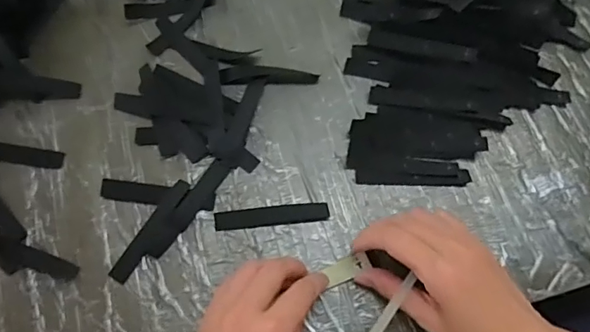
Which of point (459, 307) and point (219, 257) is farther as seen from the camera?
point (219, 257)

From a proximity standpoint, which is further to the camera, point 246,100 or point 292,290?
point 246,100

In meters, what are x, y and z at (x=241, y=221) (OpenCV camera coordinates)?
(-0.045, 0.044, 0.405)

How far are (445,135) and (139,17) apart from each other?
0.303 meters

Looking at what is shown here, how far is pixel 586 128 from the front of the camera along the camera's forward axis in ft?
1.445

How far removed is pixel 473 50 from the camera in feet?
1.443

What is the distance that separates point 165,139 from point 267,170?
93mm

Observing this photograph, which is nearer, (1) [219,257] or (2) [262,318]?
(2) [262,318]

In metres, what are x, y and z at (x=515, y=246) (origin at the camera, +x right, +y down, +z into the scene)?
(0.170, 0.062, 0.404)

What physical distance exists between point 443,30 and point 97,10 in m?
0.328

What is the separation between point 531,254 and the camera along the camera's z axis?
402 mm

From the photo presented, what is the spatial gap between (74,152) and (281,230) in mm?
190

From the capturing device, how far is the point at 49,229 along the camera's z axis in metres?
0.396

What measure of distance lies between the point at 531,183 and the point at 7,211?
431 millimetres

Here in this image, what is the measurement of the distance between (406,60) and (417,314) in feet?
0.704

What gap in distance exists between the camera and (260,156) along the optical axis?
42.4cm

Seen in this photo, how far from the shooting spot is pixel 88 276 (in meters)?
0.384

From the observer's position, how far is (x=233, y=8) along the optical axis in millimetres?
474

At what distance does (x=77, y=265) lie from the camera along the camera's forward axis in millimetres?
387

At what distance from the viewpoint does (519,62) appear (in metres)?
0.450

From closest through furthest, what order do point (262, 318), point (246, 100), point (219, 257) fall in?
point (262, 318)
point (219, 257)
point (246, 100)

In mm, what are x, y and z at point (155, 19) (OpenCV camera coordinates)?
(-135, -142, 462)

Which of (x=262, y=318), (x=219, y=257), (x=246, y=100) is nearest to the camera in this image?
(x=262, y=318)
